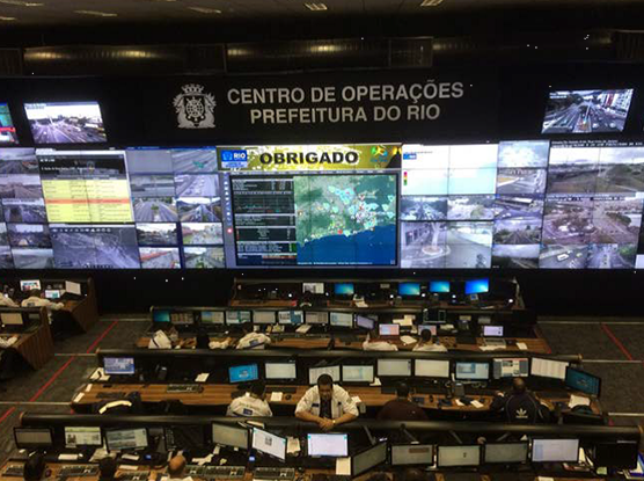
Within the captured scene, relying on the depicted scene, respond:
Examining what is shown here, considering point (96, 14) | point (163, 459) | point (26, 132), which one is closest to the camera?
point (163, 459)

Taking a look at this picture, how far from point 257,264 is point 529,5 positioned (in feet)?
18.9

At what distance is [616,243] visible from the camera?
30.1 feet

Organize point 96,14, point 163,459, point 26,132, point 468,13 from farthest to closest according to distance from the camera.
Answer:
point 26,132 → point 468,13 → point 96,14 → point 163,459

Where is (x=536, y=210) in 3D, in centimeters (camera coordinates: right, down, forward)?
(355, -50, 916)

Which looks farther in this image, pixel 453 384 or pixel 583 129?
pixel 583 129

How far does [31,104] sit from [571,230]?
917cm

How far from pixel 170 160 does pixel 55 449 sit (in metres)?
5.22

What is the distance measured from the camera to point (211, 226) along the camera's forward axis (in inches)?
380

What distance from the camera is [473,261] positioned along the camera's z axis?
9.46m

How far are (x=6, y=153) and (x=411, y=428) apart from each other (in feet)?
27.5

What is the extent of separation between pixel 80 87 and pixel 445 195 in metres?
6.24

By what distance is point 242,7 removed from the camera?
241 inches

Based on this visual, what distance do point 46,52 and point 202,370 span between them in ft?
14.8

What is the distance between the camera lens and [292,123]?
8807 mm

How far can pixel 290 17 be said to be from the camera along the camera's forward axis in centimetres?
774

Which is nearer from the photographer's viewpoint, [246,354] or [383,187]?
[246,354]

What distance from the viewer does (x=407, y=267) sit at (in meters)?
9.59

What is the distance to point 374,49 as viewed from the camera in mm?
7074

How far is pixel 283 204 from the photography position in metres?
9.48

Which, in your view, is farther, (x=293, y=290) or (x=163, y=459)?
(x=293, y=290)

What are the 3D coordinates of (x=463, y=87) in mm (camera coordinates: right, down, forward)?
(2142, -2307, 8397)

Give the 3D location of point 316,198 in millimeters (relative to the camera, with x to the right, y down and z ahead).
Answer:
(-87, -704, 9390)
